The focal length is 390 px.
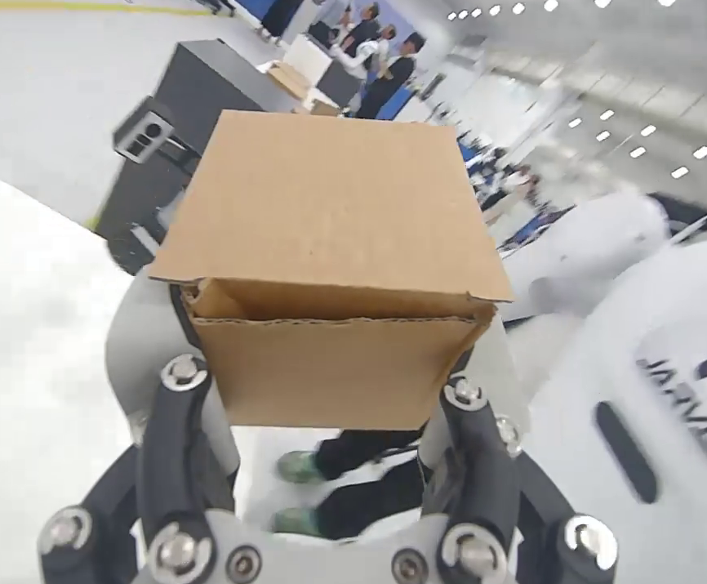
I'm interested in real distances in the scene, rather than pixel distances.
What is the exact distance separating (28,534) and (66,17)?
366.1 centimetres

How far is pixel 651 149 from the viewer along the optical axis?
5451mm

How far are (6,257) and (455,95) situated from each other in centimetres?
804.8

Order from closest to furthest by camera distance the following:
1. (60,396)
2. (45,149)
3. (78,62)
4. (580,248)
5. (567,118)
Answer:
(580,248) → (60,396) → (45,149) → (78,62) → (567,118)

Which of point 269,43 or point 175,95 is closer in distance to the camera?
point 175,95

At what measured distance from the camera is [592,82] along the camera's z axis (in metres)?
5.923

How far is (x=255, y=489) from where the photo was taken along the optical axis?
583 mm

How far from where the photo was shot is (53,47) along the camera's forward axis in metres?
2.241

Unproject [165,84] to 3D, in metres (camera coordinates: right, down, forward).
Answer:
(-0.526, -0.582, 1.042)

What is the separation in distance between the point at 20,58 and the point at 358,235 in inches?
115.40

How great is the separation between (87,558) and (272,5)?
8.085 m

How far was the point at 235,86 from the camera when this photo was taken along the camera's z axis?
1050 mm

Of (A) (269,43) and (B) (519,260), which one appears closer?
(B) (519,260)

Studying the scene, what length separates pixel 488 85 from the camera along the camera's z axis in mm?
6970

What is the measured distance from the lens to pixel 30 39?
213.5 centimetres

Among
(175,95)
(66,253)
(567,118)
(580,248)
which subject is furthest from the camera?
(567,118)

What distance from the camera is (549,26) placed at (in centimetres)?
612.0

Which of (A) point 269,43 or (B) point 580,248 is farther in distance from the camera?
(A) point 269,43

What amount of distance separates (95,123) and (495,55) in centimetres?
710.2

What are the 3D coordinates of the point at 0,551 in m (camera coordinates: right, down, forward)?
(-0.348, 0.257, 0.334)

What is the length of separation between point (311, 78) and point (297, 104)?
1.224 meters

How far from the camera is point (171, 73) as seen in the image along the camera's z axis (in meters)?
1.026

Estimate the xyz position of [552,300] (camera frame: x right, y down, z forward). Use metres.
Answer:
(0.226, 0.009, 0.456)
